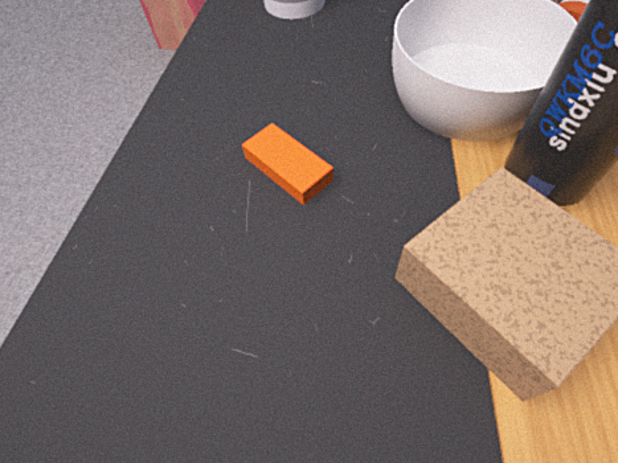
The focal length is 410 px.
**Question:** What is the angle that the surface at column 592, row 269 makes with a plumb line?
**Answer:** 90 degrees

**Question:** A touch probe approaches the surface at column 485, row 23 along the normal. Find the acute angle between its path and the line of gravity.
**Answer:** 80 degrees

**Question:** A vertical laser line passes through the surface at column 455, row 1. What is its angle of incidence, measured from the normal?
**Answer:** 87 degrees

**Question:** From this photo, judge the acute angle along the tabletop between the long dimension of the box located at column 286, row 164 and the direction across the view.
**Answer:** 46 degrees

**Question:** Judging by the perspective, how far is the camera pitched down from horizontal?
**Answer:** 59 degrees

